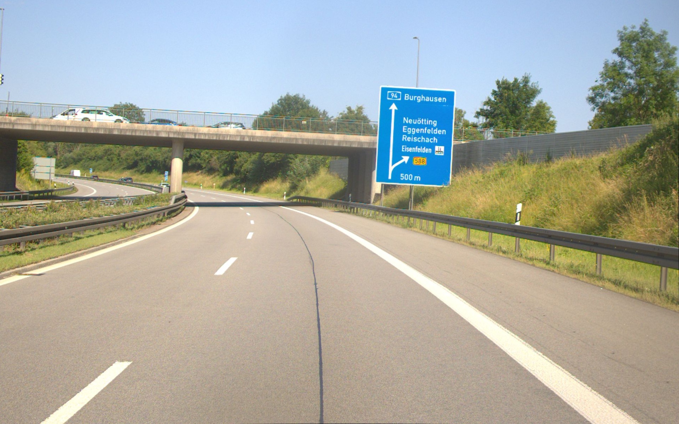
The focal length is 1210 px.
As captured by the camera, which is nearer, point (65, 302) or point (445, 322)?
point (445, 322)

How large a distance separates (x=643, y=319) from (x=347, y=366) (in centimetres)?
528

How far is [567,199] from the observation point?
42.0m

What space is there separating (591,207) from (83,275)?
21843mm

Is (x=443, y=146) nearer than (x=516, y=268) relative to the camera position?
No

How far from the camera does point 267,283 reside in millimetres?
20104

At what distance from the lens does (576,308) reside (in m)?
15.6

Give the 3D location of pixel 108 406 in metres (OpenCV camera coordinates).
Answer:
(-1.65, 1.43, 8.73)

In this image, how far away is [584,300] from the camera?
55.7 feet

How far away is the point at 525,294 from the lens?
1773cm

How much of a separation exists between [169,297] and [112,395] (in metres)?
8.41

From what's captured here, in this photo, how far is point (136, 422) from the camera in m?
8.11

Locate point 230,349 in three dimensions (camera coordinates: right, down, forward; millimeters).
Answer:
(-1036, 1367, 11716)

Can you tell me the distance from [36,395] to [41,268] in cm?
1497

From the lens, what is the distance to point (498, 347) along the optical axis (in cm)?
1185

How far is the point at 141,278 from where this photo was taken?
21242 mm

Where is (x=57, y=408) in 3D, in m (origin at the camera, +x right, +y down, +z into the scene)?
(-2.00, 1.42, 8.66)

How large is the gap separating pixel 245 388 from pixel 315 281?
10.8 m

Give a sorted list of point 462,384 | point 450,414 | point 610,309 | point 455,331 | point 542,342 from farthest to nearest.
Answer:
point 610,309 → point 455,331 → point 542,342 → point 462,384 → point 450,414

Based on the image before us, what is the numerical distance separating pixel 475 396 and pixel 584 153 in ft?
172

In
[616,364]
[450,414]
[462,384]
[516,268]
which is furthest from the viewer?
[516,268]

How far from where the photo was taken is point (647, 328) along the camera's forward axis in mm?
13426

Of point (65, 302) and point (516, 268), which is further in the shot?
point (516, 268)
